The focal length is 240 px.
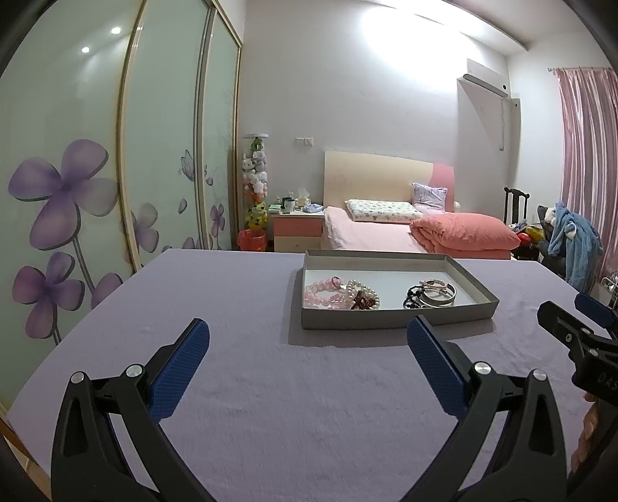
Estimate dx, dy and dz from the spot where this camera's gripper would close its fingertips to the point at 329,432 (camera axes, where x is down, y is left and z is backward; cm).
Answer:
(12.5, -1.9, -3.4)

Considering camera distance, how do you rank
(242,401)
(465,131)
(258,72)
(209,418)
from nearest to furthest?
(209,418) < (242,401) < (258,72) < (465,131)

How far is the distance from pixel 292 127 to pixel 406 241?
4.937 ft

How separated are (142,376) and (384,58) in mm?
2849

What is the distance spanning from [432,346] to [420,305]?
0.995 ft

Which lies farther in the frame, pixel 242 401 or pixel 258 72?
pixel 258 72

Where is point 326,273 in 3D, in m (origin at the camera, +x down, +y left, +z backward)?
(0.044, -0.036, -0.455)

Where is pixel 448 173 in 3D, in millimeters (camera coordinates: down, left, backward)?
(-836, -1527, -2173)

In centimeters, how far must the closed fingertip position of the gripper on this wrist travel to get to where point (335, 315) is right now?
16.9

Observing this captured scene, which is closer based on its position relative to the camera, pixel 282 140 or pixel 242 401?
pixel 242 401

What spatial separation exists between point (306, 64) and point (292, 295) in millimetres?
2438

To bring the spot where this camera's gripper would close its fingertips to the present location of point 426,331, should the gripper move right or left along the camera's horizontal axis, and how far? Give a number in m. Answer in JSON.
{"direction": "right", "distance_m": 0.051}

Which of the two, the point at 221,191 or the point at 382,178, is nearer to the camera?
the point at 221,191

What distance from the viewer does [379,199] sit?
2269mm

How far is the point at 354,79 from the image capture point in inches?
75.35

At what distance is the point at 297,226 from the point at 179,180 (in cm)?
112.8

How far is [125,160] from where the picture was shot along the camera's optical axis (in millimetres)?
680

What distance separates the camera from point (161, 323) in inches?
11.24

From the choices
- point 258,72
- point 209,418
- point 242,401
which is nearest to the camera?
point 209,418

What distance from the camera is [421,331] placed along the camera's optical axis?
9.2 cm

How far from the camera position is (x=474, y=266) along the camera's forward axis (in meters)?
0.50

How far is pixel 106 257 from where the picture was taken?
59.6 centimetres

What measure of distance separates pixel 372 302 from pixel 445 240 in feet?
3.64

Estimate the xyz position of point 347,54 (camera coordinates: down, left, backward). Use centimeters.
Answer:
(-202.1, -41.0, -180.3)

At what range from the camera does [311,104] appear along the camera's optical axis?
2015 millimetres

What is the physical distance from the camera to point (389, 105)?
200.5cm

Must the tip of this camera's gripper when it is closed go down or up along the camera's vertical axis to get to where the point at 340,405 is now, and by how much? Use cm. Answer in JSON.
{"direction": "down", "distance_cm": 11.4}
